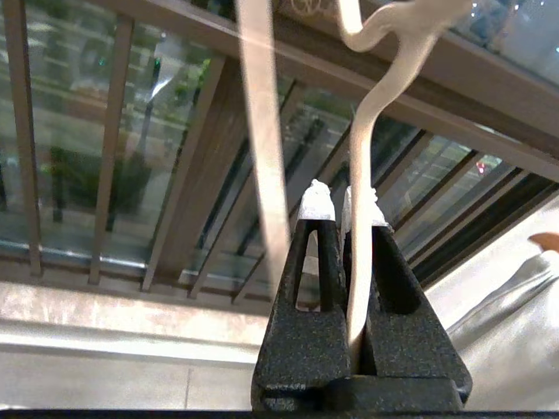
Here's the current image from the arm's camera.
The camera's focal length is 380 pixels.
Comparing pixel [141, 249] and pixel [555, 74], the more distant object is pixel [141, 249].
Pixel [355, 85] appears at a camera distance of 593 millimetres.
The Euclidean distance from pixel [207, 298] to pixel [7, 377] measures 584 millimetres.
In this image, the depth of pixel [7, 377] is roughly 1091 millimetres.
